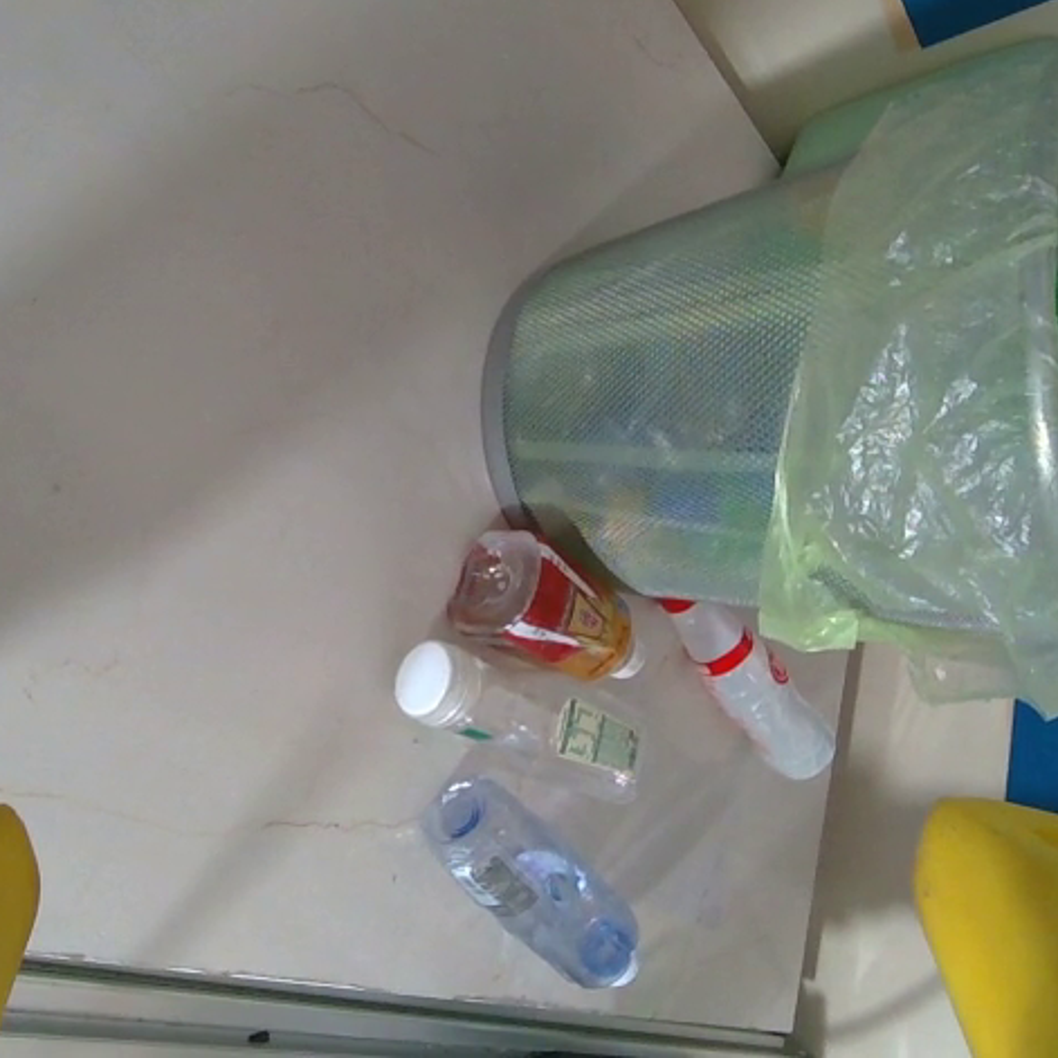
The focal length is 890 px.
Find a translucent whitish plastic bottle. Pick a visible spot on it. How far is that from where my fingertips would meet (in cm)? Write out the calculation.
Where the fingertips would meet: at (471, 846), depth ≈ 9.4 cm
Translucent whitish plastic bottle: at (497, 850), depth ≈ 43.3 cm
Forward = object depth - fingertip depth = 43.3 - 9.4 = 33.9 cm
Right of the fingertips ≈ 1.8 cm
Down from the fingertips ≈ 12.9 cm
Distance = √(forward² + right² + down²) = √(33.9² + 1.8² + 12.9²) = 36.3 cm
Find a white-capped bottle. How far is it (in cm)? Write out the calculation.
Pixel: (578, 737)
Edge pixels: (510, 749), (538, 670)
Span in pixels = √((538 - 510)² + (749 - 670)²) = 84 px
True span ≈ 4.3 cm
Distance = focal length × true span / span in pixels = 890 × 4.3 / 84 = 45.6 cm
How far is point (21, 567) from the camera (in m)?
0.328
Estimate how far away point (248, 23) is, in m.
0.402
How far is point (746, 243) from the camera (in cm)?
39.6
